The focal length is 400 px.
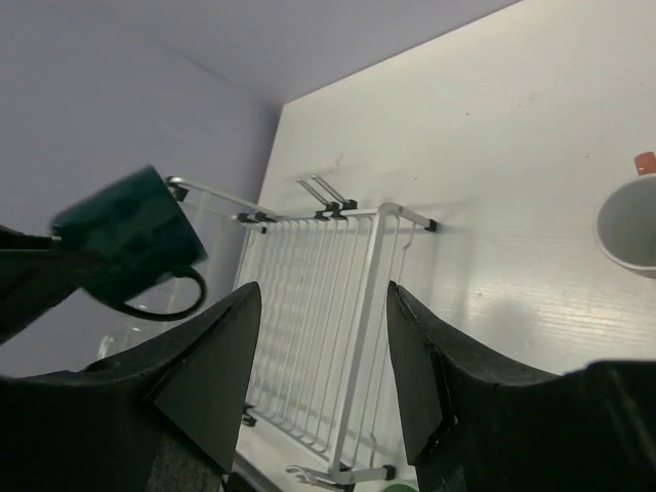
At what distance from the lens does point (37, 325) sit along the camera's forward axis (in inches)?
26.12

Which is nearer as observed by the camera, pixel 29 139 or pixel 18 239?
pixel 18 239

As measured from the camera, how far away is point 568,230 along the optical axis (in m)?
0.387

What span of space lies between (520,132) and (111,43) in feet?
2.370

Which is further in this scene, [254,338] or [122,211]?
[122,211]

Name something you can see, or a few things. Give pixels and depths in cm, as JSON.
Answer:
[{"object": "held mug", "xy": [128, 236], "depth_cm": 27.7}, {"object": "salmon cup", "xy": [630, 226], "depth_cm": 31.0}, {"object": "rack", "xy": [328, 308], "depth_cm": 61.6}]

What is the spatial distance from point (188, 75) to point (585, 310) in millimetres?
816

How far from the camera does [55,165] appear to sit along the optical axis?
67.7 centimetres

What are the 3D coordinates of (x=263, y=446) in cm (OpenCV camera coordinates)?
(-11.5, 32.4, 64.0)

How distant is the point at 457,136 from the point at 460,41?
153mm

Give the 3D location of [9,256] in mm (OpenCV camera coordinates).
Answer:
(-204, 8, 249)

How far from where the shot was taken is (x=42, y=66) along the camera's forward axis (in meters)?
0.665

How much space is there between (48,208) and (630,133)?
816 mm

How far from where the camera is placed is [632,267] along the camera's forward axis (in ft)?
0.875

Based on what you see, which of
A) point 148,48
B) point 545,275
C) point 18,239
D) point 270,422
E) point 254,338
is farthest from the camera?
point 148,48

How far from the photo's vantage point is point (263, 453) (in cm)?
63.4

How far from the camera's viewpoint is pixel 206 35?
0.727 m

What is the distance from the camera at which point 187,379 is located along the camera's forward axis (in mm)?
78
